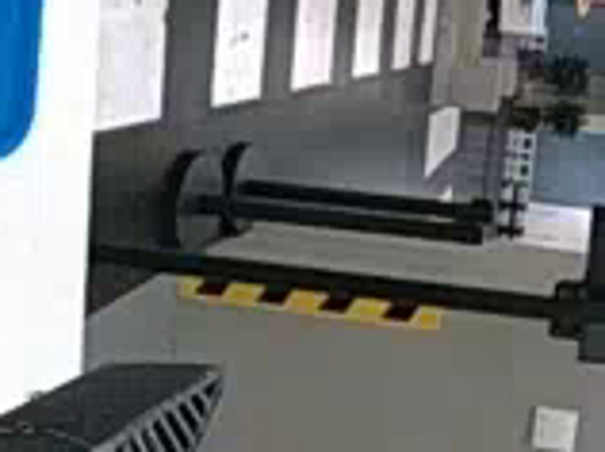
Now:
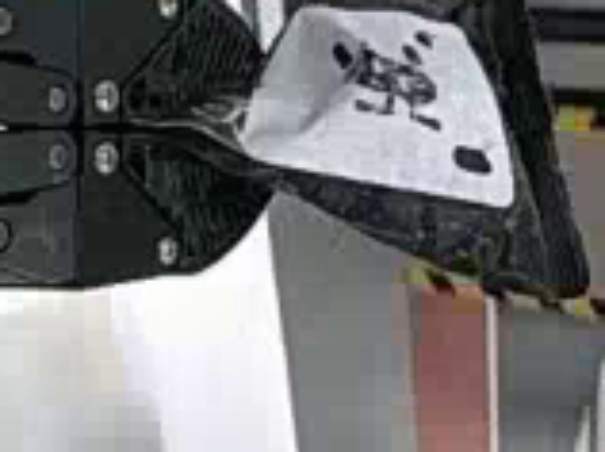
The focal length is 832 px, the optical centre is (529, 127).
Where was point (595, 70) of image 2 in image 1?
[390, 259]
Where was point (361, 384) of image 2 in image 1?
out of view
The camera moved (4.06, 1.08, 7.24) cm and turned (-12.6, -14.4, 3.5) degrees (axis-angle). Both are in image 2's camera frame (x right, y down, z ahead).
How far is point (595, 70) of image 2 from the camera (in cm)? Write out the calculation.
In image 1: (390, 259)
Lens distortion: small
Corrected for the turn = (390, 259) rotated by (12.6, 14.4, -3.5) degrees = (604, 75)
Disparity in x = 604 - 595 = 9 px, too small to triangulate
Estimated depth ≈ 277.4 cm
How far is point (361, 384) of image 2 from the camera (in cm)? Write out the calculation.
In image 1: out of view, so can't triangulate
Estimated depth ≈ 257.4 cm
